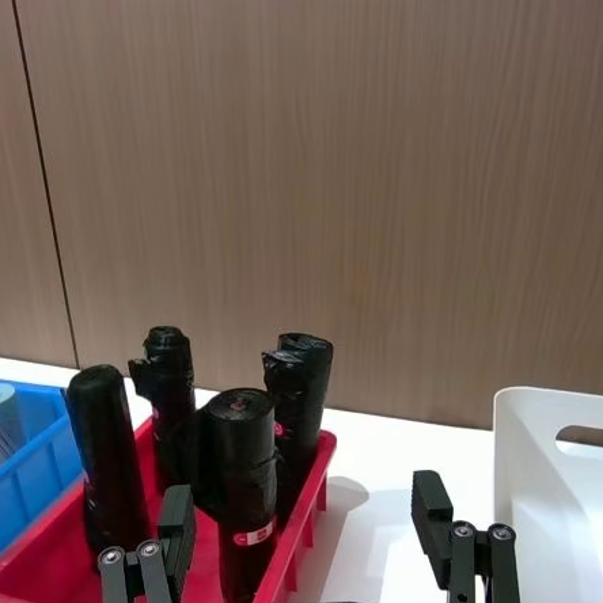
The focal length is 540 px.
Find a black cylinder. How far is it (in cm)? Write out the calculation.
Position in the image: (117, 515)
Endpoints: (83, 463), (136, 456)
Apparent size = √((136 - 83)² + (463 - 456)²) = 53 px
Real size ≈ 3.6 cm
Depth = focal length · real size / apparent size = 540 · 3.6 / 53 = 36.7 cm
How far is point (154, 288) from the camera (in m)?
0.68
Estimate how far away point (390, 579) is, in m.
0.41
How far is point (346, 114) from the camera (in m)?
0.53
